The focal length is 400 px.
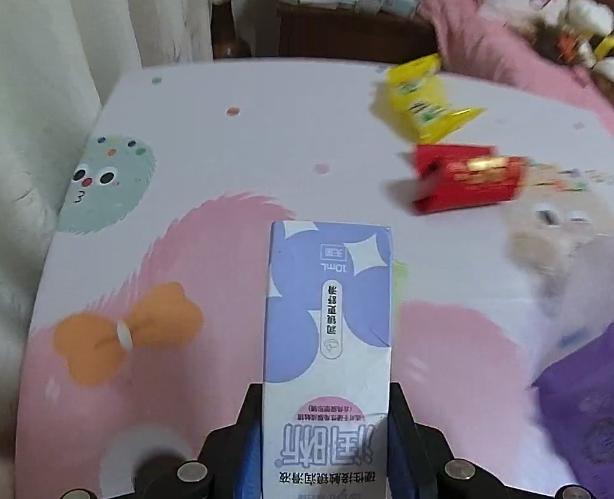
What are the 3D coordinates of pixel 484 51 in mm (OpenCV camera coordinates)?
(462, -547, 893)

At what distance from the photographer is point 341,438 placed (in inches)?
3.60

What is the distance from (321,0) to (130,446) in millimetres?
1157

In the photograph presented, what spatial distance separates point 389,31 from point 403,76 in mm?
836

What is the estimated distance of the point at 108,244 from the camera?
293mm

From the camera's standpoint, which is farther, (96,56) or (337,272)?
(96,56)

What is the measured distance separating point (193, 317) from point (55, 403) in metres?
0.12

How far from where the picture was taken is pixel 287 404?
8.9 cm

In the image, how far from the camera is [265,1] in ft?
3.62

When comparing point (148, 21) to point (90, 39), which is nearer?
point (90, 39)

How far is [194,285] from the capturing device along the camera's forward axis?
0.28 meters

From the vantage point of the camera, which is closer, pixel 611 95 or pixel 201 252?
pixel 201 252

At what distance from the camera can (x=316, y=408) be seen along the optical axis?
0.09 meters

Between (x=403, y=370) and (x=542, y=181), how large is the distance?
0.24 m

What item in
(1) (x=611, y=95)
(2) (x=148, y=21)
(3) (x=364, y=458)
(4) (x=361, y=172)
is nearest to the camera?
(3) (x=364, y=458)

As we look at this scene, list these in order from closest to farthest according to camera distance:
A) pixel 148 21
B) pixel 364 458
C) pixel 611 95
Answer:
1. pixel 364 458
2. pixel 148 21
3. pixel 611 95

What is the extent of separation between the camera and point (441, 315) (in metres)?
0.26

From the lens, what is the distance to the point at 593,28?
910 mm

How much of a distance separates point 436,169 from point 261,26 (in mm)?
1161

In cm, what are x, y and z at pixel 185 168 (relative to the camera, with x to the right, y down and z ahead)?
(-10.6, -7.3, 33.3)

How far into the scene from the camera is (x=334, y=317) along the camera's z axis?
99mm

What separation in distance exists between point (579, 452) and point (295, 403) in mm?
245

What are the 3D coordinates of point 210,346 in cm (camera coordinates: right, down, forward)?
(-6.6, 6.4, 25.7)
